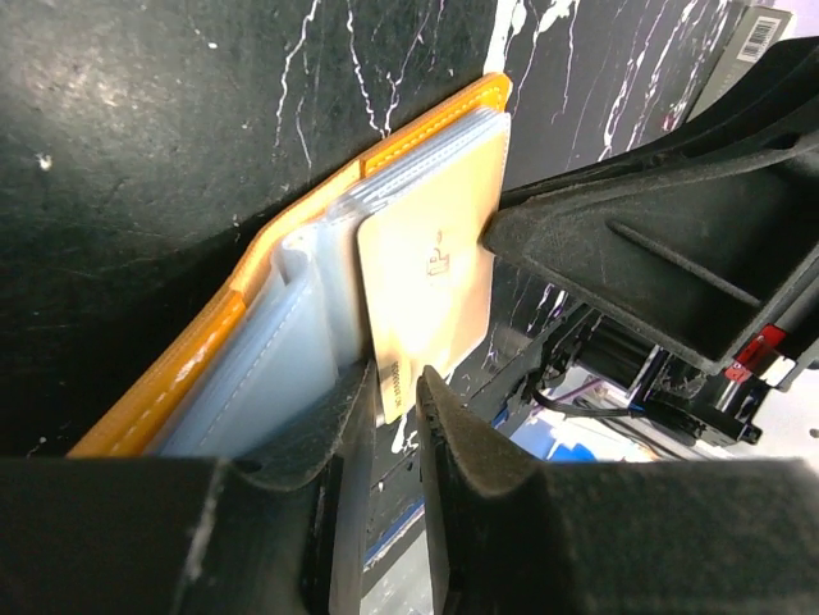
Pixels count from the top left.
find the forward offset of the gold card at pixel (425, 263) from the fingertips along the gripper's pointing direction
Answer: 1.4 cm
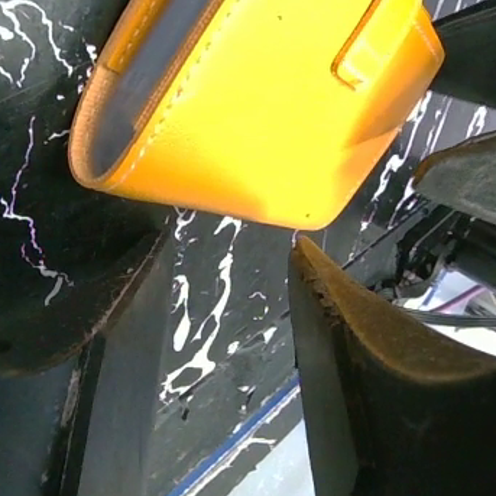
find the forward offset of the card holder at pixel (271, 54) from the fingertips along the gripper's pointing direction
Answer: 0.8 cm
